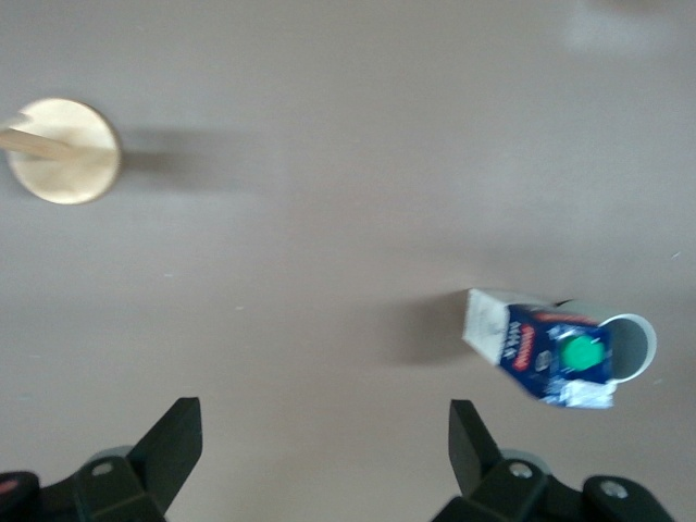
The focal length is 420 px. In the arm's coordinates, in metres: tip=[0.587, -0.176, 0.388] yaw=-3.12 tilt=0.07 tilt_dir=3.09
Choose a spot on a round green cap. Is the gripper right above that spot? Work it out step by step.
Round green cap: at (581, 352)
Spot straight below the gripper: (322, 285)
Gap right in the picture: about 0.232 m
Gap up in the picture: about -0.042 m
Picture right, in the arm's axes = (cos(yaw), sin(yaw)) = (cos(-3.12), sin(-3.12)) = (-1.000, -0.022)
Picture up, in the arm's axes = (-sin(yaw), cos(yaw)) = (0.022, -1.000)
Move = gap right * picture right + gap up * picture up = 0.232 * (-1.000, -0.022) + (-0.042) * (0.022, -1.000) = (-0.233, 0.037) m
Target = tip + move = (0.587, -0.176) + (-0.233, 0.037) = (0.354, -0.139) m
Length of the move = sqrt((-0.233)^2 + 0.037^2) = 0.236 m
Lined up (within 0.02 m)? 0.236 >= 0.02, so no
